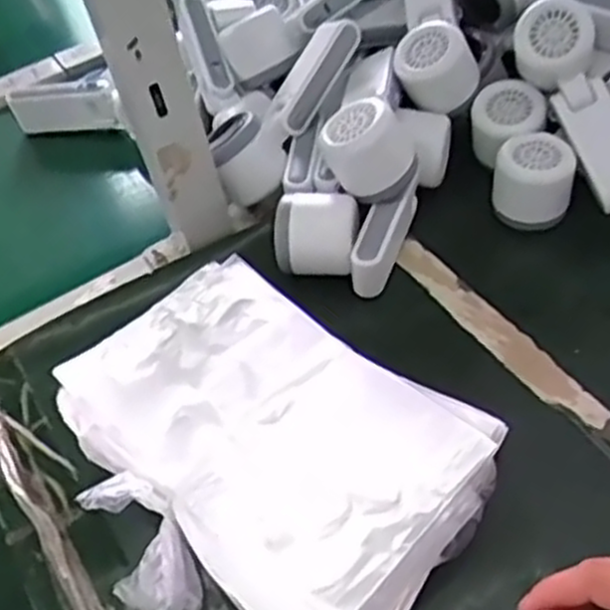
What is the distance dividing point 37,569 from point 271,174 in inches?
12.77

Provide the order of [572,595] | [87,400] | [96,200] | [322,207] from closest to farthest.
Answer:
[572,595] → [87,400] → [322,207] → [96,200]

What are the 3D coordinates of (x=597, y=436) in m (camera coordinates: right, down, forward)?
(0.182, 0.082, 0.481)

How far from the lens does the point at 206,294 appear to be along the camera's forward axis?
1.702ft

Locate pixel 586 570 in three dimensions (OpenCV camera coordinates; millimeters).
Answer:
(134, 126, 366)

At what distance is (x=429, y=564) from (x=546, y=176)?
0.299m

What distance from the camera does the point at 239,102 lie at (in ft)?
2.252

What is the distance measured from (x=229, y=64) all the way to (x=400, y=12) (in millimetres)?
155

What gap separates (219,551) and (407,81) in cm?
39.1

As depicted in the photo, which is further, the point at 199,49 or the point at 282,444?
the point at 199,49

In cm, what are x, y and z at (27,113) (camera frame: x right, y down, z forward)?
(-26.4, -18.2, 77.7)

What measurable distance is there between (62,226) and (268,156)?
1.171 ft

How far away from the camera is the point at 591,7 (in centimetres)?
59.2

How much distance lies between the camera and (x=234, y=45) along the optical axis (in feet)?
2.197

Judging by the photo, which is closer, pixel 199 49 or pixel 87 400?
pixel 87 400

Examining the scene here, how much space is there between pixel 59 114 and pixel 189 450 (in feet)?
1.478

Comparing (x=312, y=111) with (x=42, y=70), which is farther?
(x=42, y=70)

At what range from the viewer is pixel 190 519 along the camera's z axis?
0.426 metres

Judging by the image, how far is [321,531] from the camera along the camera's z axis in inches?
16.06

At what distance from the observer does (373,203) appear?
23.11 inches

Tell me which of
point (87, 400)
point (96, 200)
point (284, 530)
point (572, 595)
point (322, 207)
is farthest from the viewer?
point (96, 200)

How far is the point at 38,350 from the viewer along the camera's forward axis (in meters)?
0.562

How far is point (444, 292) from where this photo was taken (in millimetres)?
574
